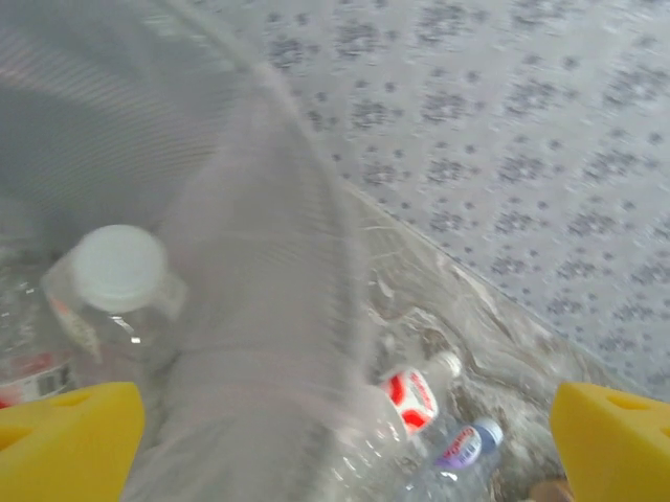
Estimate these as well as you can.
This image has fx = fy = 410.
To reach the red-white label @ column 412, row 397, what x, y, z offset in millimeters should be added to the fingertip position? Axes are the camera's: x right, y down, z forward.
[69, 106, 301]
